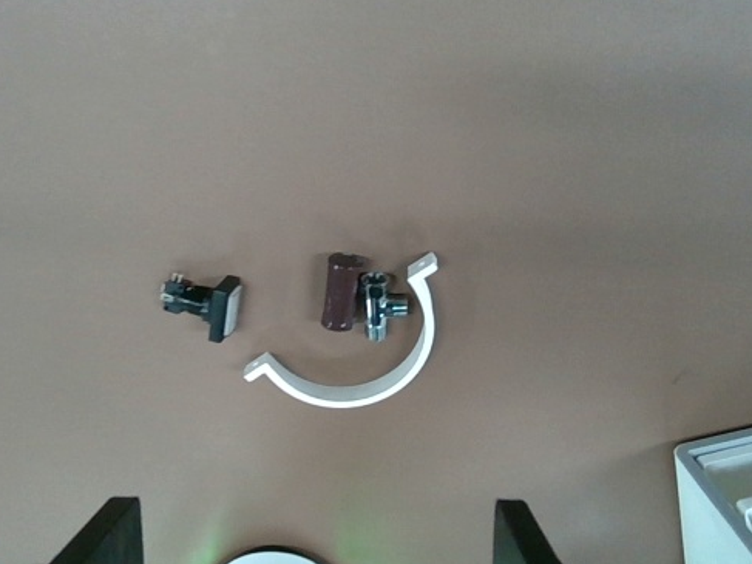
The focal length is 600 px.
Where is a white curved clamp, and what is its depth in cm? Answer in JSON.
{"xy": [328, 396], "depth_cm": 55.3}
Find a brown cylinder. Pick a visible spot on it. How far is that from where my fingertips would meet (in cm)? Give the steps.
Where the fingertips would meet: at (317, 533), depth ≈ 16.4 cm
Brown cylinder: at (345, 268), depth ≈ 48.3 cm
Forward = object depth − fingertip depth = 48.3 − 16.4 = 31.9 cm
Right of the fingertips ≈ 0.2 cm
Down from the fingertips ≈ -9.3 cm
Total distance = √(forward² + right² + down²) = √(31.9² + 0.2² + (-9.3)²) = 33.2 cm
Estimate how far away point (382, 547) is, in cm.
66.2
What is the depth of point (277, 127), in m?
0.457
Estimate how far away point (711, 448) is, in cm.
57.4
